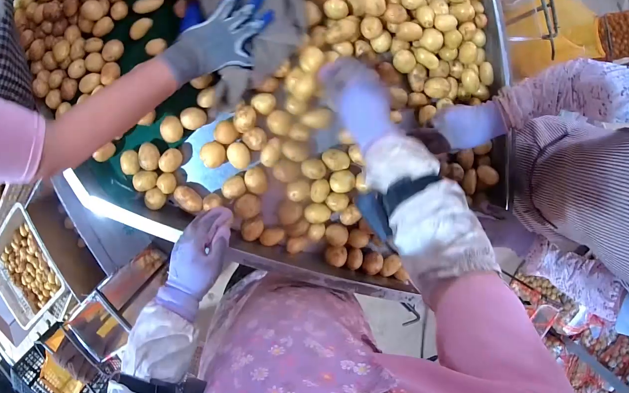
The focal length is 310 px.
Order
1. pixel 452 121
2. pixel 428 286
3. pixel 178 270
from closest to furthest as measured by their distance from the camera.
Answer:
pixel 428 286 → pixel 178 270 → pixel 452 121

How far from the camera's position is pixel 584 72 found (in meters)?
0.308

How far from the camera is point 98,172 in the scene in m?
0.480

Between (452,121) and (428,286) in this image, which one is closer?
(428,286)

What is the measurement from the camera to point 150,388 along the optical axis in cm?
27.9

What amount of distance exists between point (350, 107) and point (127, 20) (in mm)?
483

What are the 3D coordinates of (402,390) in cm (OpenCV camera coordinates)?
(6.9, 15.6, 20.0)

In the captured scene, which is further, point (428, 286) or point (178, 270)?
point (178, 270)

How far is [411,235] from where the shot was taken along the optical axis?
354 millimetres

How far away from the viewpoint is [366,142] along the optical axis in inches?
16.08

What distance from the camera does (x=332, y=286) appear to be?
0.546 meters

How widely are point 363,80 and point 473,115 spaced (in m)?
0.191

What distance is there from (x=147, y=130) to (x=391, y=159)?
423 millimetres

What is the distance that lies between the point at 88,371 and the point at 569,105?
1402 millimetres

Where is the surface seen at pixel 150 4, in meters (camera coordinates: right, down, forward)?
(-0.305, -0.348, 0.417)

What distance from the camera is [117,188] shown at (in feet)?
1.625

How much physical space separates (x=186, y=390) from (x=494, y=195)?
675 mm

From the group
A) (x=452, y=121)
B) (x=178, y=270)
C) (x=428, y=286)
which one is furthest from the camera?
(x=452, y=121)

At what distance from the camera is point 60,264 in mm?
893

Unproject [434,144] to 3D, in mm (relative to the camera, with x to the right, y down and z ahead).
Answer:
(199, -86, 473)

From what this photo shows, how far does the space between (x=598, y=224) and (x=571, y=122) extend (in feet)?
0.856

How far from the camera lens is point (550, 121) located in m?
0.520
